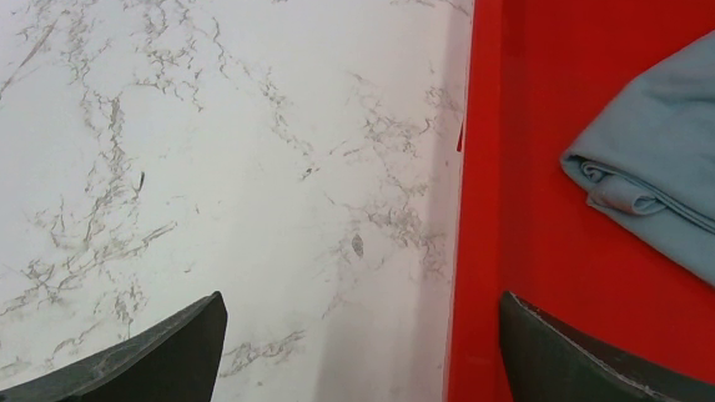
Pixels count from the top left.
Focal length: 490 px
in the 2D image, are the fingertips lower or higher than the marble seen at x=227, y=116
lower

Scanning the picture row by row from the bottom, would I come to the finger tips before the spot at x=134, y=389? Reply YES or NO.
NO

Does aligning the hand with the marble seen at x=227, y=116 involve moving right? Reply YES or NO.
NO

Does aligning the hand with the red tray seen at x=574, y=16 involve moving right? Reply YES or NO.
YES

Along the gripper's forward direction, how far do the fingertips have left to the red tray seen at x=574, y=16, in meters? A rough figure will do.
0.27

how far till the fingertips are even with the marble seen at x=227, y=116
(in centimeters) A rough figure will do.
17

